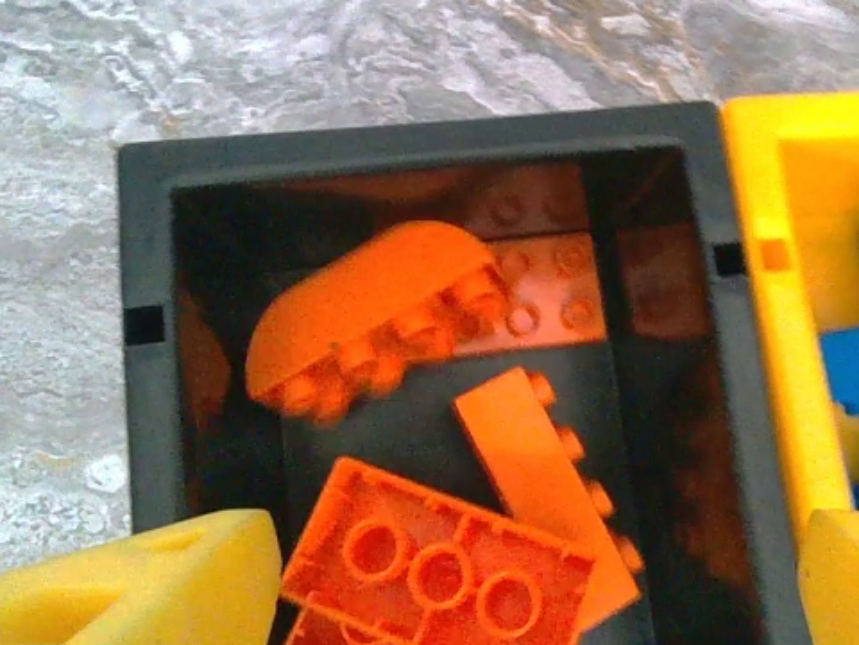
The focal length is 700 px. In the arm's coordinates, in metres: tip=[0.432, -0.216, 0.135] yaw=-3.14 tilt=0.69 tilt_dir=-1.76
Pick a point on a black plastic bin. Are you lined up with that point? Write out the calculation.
Black plastic bin: pixel (412, 142)
Spot straight below the gripper: (498, 511)
Error right in the picture ~ -0.020 m
Error up in the picture ~ 0.072 m
Picture right, in the arm's axes = (cos(yaw), sin(yaw)) = (cos(-3.14), sin(-3.14)) = (-1.000, -0.002)
Picture up, in the arm's axes = (-sin(yaw), cos(yaw)) = (0.002, -1.000)
Move = error right * picture right + error up * picture up = -0.020 * (-1.000, -0.002) + 0.072 * (0.002, -1.000) = (0.020, -0.072) m
New position = tip + move = (0.432, -0.216) + (0.020, -0.072) = (0.452, -0.288) m
Distance to move = sqrt(0.020**2 + (-0.072)**2) = 0.075 m
Lined up (within 0.02 m)? 0.075 >= 0.02, so no
